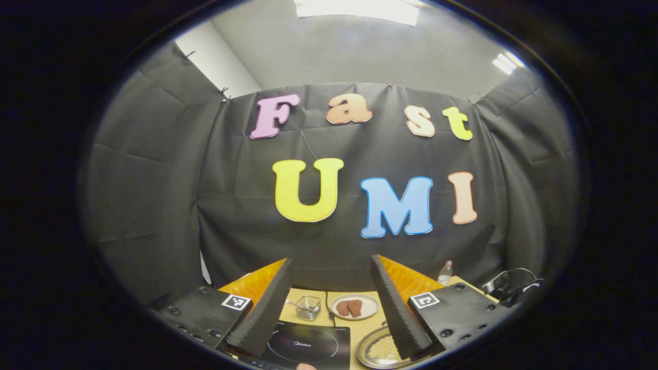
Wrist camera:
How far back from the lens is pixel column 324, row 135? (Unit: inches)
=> 31.6 in
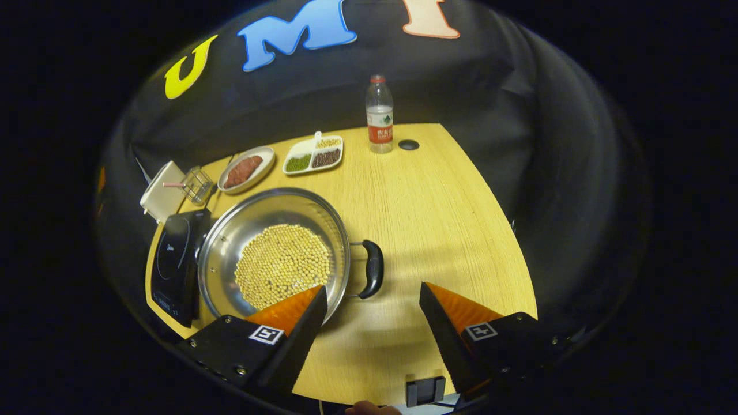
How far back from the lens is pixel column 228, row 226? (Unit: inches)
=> 10.9 in
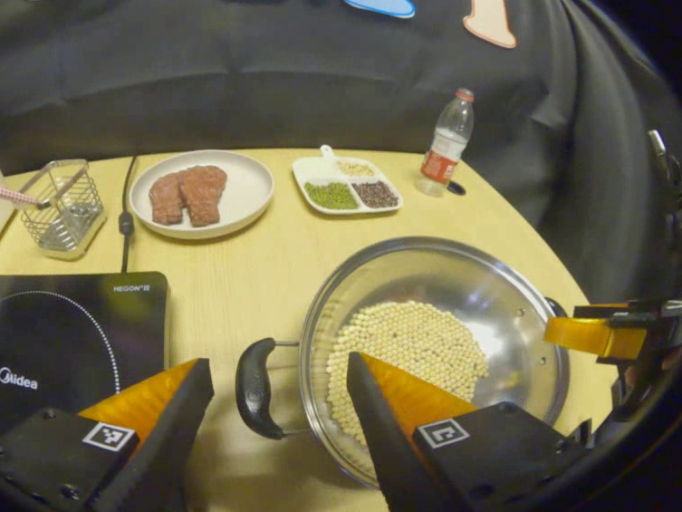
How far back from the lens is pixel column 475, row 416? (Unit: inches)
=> 3.4 in
